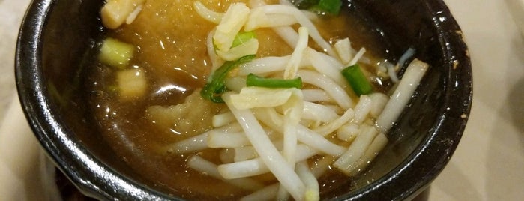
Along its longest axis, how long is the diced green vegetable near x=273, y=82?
2 centimetres
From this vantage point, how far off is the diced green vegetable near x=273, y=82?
27 centimetres
